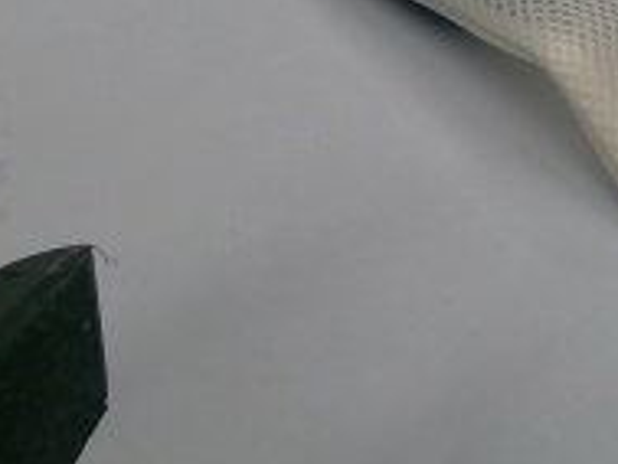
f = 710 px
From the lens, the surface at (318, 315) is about 19.1cm away.
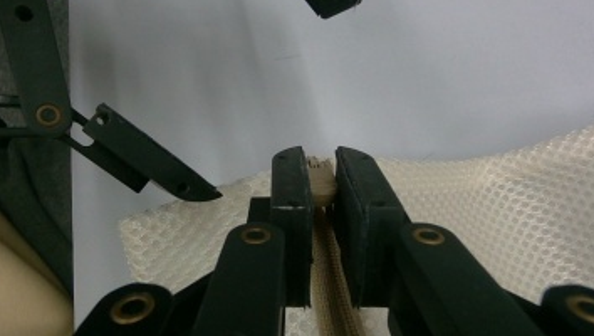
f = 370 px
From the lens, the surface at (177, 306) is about 5.7cm away.
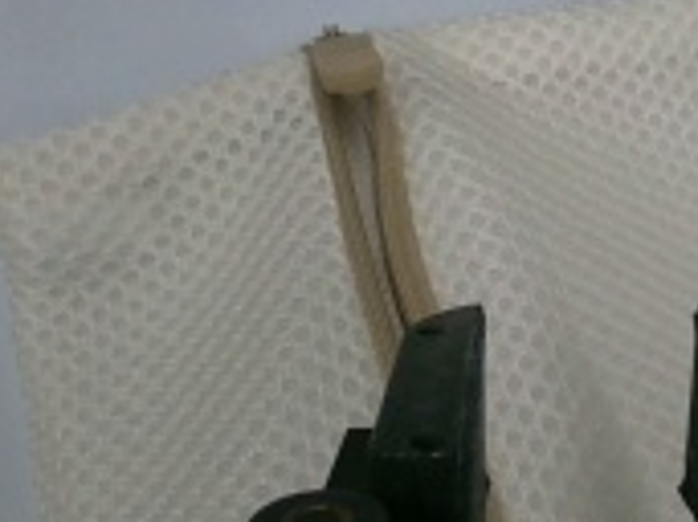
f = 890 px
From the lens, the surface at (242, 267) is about 16.6cm away.
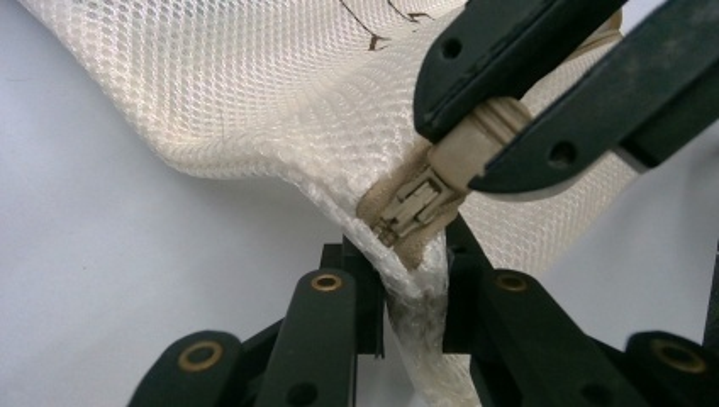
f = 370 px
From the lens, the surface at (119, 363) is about 9.5cm away.
